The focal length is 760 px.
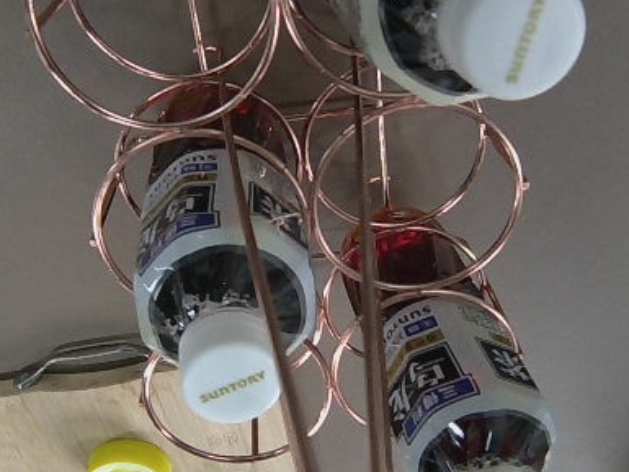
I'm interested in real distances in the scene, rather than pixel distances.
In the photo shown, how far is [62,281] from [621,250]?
34.7 cm

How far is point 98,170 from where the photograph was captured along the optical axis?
431 millimetres

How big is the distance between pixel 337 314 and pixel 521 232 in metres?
0.126

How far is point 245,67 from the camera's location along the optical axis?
0.396 m

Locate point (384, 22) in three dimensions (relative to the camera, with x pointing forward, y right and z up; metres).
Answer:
(0.213, 0.020, 0.060)

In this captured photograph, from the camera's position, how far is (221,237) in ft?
0.861

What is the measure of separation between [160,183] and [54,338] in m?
0.223

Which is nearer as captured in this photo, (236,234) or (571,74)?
(236,234)

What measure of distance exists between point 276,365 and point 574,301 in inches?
12.26

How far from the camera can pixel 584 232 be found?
1.507 ft

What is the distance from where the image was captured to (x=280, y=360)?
0.777 feet

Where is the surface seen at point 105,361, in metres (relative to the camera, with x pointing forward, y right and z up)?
(0.509, -0.140, -0.084)

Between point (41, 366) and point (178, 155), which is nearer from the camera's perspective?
point (178, 155)

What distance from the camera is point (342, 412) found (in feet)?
1.782

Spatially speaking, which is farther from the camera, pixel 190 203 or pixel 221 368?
pixel 190 203

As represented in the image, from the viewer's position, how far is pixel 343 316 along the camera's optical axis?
19.28 inches

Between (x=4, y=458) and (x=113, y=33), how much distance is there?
12.84 inches

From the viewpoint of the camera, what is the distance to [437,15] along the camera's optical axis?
193 mm

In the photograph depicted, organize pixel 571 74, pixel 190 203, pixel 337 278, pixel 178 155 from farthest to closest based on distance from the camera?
pixel 337 278 > pixel 571 74 > pixel 178 155 > pixel 190 203

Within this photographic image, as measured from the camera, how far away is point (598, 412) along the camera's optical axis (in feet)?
1.798

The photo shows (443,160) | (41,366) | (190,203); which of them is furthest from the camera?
(41,366)

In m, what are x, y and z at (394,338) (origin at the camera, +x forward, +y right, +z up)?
(0.350, 0.037, -0.048)

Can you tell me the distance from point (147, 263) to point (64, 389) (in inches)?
10.79
